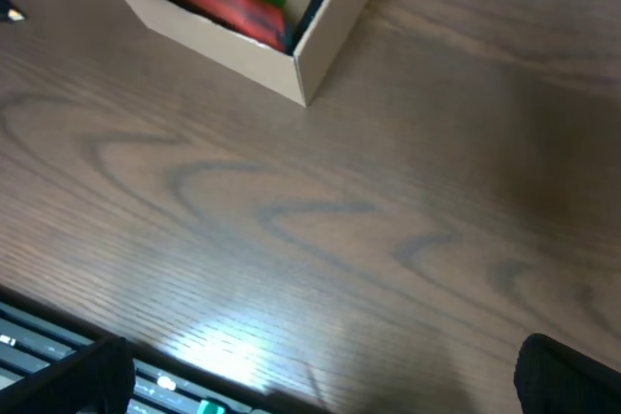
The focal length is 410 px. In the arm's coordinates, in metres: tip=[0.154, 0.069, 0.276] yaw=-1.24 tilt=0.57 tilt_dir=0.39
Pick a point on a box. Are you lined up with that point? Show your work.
Box: pixel (291, 75)
Spot straight below the gripper: (333, 300)
Gap right in the picture ≈ -0.037 m
Gap up in the picture ≈ 0.189 m
Picture right, in the arm's axes = (cos(yaw), sin(yaw)) = (cos(-1.24), sin(-1.24)) = (0.325, -0.946)
Picture up, in the arm's axes = (-sin(yaw), cos(yaw)) = (0.946, 0.325)
Move = gap right × picture right + gap up × picture up = -0.037 × (0.325, -0.946) + 0.189 × (0.946, 0.325) = (0.167, 0.096) m
Target = tip + move = (0.154, 0.069) + (0.167, 0.096) = (0.321, 0.165) m
Distance to move = √(0.167² + 0.096²) = 0.193 m
Lined up (within 0.02 m)? 0.193 ≥ 0.02, so no
